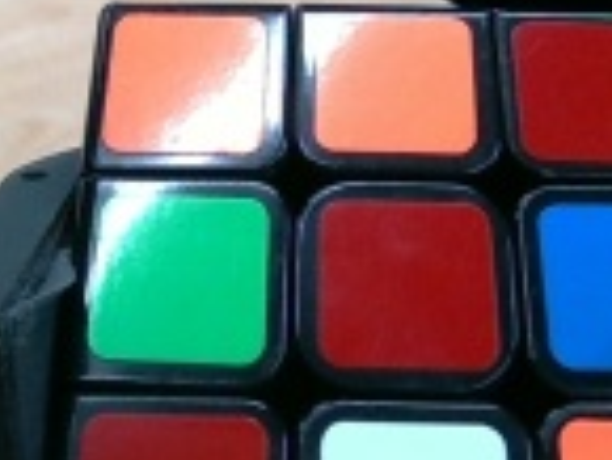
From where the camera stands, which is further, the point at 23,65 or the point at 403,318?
the point at 23,65

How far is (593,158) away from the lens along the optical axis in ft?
0.318

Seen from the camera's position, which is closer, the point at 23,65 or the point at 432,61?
the point at 432,61

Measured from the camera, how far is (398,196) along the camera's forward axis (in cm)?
9.5

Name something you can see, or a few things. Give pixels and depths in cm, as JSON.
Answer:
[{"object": "puzzle cube", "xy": [407, 314], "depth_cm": 9.0}]

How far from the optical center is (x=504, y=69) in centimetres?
10.4

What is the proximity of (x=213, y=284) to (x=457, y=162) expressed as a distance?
29 millimetres

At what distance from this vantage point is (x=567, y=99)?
101 millimetres

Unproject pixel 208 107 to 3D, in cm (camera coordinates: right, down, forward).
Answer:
(-1.1, -1.3, 9.9)

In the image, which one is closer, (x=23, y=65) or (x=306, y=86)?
(x=306, y=86)

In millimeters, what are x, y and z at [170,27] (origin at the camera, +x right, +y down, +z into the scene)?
(-16, -24, 107)

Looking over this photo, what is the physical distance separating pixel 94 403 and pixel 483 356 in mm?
37

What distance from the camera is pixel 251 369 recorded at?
0.088m

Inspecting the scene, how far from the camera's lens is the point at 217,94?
3.96 inches

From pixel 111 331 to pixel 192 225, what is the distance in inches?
0.52

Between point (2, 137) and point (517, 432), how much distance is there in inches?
9.95

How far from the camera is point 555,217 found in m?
0.094

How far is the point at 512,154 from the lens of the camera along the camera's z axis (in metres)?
0.097
